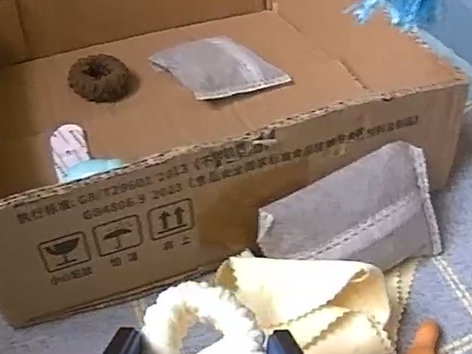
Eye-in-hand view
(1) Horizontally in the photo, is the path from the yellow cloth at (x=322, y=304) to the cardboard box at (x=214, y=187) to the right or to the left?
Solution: Left.
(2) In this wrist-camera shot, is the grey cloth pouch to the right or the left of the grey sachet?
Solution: Right.
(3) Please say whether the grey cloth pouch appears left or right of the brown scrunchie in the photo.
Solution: Right.
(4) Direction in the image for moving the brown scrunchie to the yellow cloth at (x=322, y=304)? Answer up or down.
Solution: Down.
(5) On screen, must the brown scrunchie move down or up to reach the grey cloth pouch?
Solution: Down.
